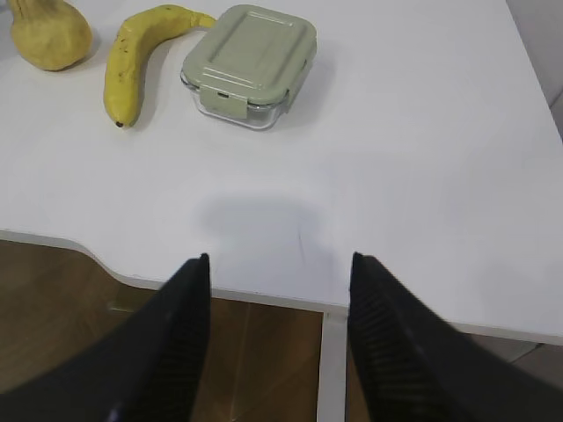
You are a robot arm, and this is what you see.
Horizontal and vertical move so the jaws point at the lunch box at (251, 64)? Reply in plain English.
=> The offset is 20 mm left and 17 mm up.
Which way must you shift to be aligned with the pear at (48, 33): left or right? Reply in plain English.
=> Should be left.
How far does the TCP still need to travel forward to reach the level of the lunch box at (251, 64)? Reply in plain English.
=> About 316 mm along the axis.
Report the distance the banana at (136, 61) lies ahead of the fingertips along the gripper's heading. Reply in plain English.
=> Roughly 356 mm.
What direction, left or right, puts the gripper in line with the banana at (136, 61)? Reply in plain English.
=> Going by the photo, left.
Distance from the jaw tips to the pear at (48, 33) along the approach axis? Reply in plain English.
=> Still 356 mm.
